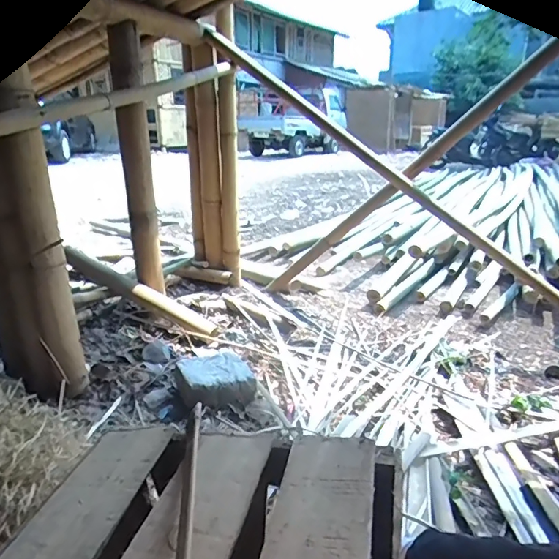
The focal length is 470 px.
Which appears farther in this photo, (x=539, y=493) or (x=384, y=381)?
(x=384, y=381)

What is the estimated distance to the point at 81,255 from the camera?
175.6cm

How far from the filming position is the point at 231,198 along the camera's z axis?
2092mm

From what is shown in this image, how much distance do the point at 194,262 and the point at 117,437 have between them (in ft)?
5.505

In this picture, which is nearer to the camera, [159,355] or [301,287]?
[159,355]

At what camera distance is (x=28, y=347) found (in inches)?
51.52

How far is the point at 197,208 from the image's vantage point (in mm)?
2152

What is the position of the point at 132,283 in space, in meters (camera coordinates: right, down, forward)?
(-0.562, 0.015, 1.772)

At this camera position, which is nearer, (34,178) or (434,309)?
(34,178)

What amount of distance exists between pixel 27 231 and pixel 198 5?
1109 millimetres

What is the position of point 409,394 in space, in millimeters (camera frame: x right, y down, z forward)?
(377, 334, 1349)

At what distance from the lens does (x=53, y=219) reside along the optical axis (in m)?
1.179

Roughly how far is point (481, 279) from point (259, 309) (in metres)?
1.183

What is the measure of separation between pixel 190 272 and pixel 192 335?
60.7 cm

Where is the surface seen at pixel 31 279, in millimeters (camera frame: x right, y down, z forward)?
(-643, -1, 1208)

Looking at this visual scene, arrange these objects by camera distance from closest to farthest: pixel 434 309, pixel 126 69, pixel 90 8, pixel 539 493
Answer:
pixel 539 493 → pixel 90 8 → pixel 126 69 → pixel 434 309

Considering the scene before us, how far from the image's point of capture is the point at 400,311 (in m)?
2.122

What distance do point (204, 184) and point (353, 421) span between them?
4.182ft

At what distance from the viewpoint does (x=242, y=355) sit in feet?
5.169

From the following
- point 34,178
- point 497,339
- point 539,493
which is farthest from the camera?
point 497,339

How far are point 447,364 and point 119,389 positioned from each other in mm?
1041

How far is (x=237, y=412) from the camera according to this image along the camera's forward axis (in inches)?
50.27

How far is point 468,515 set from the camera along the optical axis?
952 millimetres
